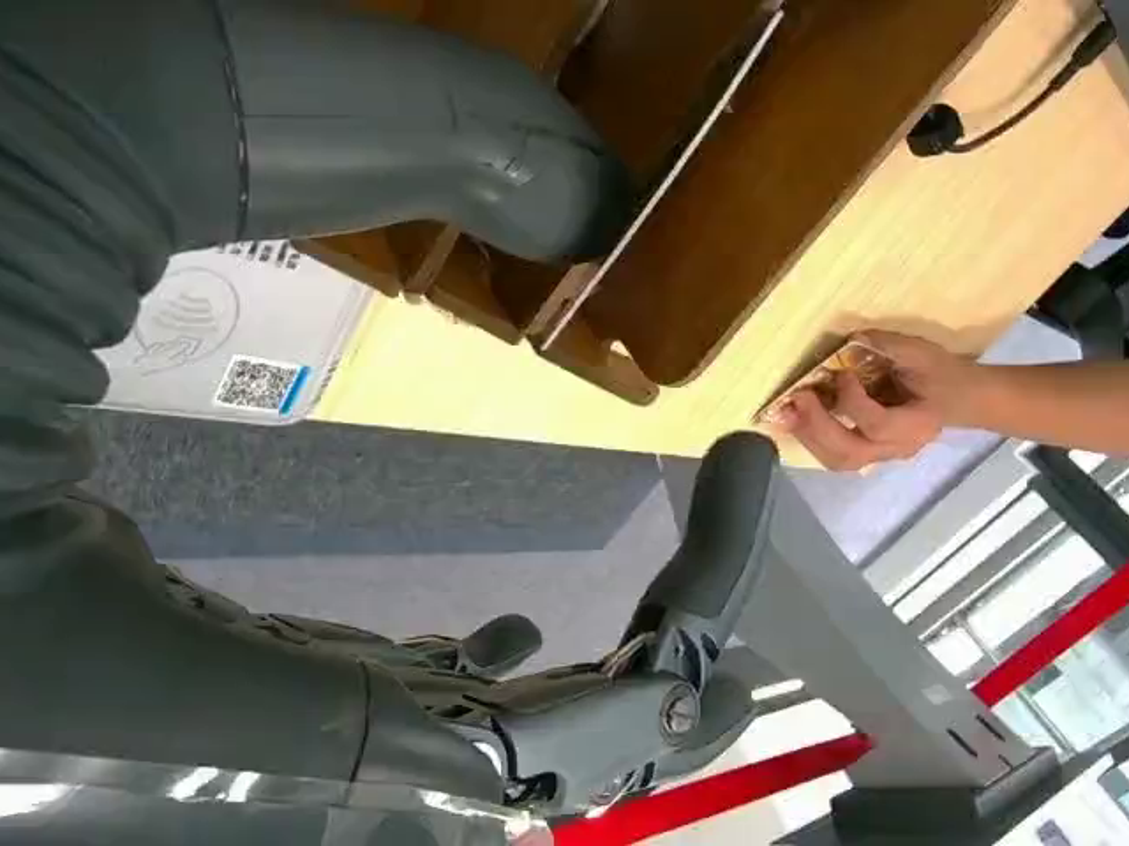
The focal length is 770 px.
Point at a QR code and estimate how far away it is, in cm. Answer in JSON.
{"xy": [261, 383], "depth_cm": 25.4}
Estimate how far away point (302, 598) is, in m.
1.825
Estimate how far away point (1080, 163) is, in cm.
44.9
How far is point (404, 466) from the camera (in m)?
1.613
